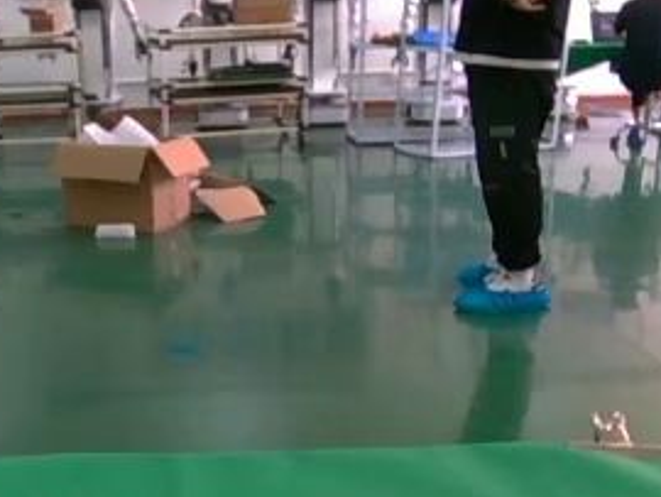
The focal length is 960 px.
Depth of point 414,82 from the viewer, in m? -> approx. 7.17 m
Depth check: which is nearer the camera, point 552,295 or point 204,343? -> point 204,343
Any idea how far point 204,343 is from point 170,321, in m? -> approx. 0.26 m
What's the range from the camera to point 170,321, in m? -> approx. 3.46 m
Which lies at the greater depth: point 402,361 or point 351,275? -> point 351,275
